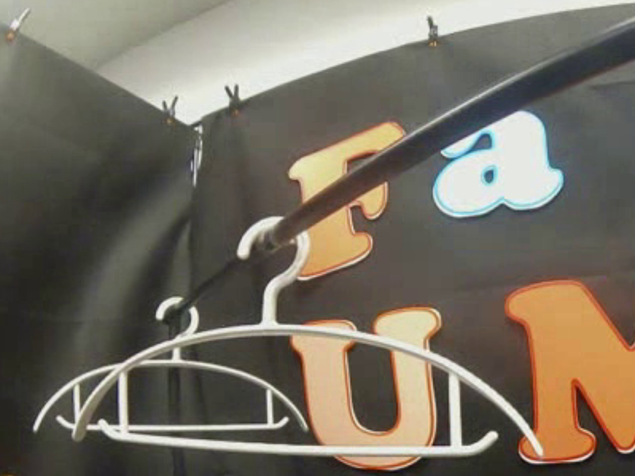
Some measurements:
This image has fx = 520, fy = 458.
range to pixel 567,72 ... 20 cm
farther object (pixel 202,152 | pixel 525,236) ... pixel 202,152
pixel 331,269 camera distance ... 102 cm
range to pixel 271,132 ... 133 cm
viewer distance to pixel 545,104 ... 90 cm
